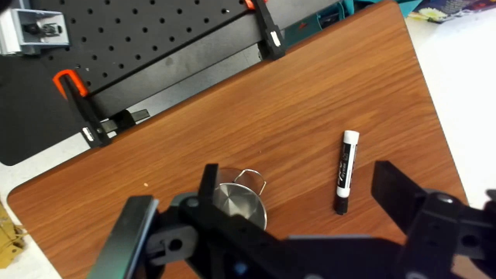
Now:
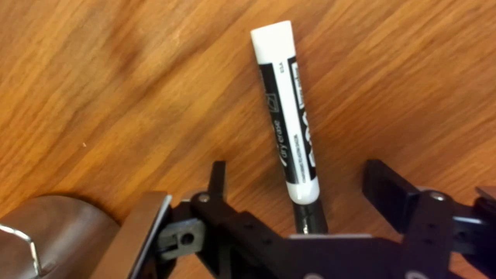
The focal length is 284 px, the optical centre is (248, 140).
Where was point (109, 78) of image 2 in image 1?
[285, 129]
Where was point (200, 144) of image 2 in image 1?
[308, 164]
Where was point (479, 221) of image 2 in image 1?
on the gripper
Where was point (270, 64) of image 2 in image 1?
[350, 144]
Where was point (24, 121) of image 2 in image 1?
[240, 135]
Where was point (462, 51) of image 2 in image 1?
[406, 156]
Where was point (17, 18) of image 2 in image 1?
[261, 98]
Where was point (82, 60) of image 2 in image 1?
[278, 120]
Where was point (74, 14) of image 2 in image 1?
[284, 104]
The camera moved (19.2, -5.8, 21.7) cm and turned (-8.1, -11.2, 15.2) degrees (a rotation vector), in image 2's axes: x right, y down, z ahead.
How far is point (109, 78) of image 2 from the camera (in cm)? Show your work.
Same point in image 1: (285, 129)
Lens distortion: small
With the camera's turn undone = (285, 129) rotated by (8.1, 11.2, -15.2) degrees = (334, 70)
Parallax in x = 334 - 109 = 225 px
Pixels from centre = 334 - 248 = 86 px
Depth = (focal length * move right - pixels from centre * move ahead) / parallax = (284 * 19.2 - 86 * 21.7) / 225 = (5452.8 - 1866.2) / 225 = 3586.6 / 225 = 15.9 cm
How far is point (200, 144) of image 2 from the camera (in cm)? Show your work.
Same point in image 1: (308, 164)
Lens distortion: small
With the camera's turn undone = (308, 164) rotated by (8.1, 11.2, -15.2) degrees = (368, 99)
Parallax in x = 368 - 200 = 168 px
Pixels from centre = 368 - 248 = 120 px
Depth = (focal length * move right - pixels from centre * move ahead) / parallax = (284 * 19.2 - 120 * 21.7) / 168 = (5452.8 - 2604) / 168 = 2848.8 / 168 = 17.0 cm
